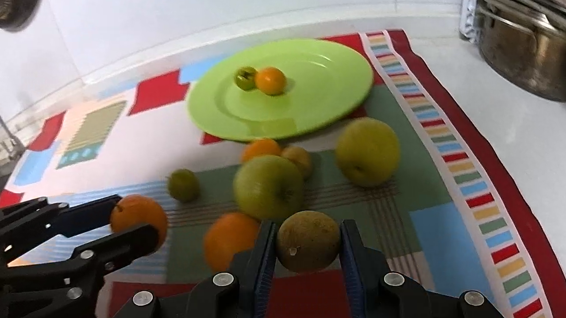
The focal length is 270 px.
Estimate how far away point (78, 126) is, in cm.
35.7
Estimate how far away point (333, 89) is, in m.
0.301
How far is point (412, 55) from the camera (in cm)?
35.0
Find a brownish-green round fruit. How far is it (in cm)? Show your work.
Location: (308, 240)
Opposite edges: (308, 210), (308, 272)
Size in pixels = 272 - 210 = 62 px
Actual size ≈ 2.6 cm
Depth = focal length · actual size / size in pixels = 270 · 2.6 / 62 = 11.3 cm
